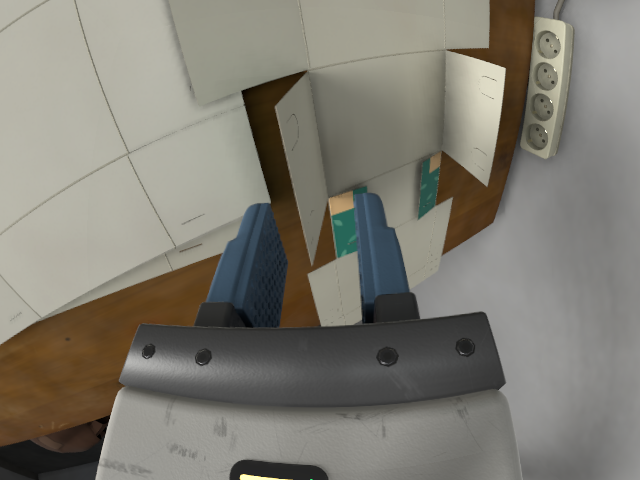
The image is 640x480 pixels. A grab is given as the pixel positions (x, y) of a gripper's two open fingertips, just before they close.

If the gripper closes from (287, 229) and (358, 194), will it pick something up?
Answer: No

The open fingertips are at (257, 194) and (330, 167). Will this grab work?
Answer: Yes

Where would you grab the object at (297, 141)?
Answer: [[256, 184], [326, 155]]

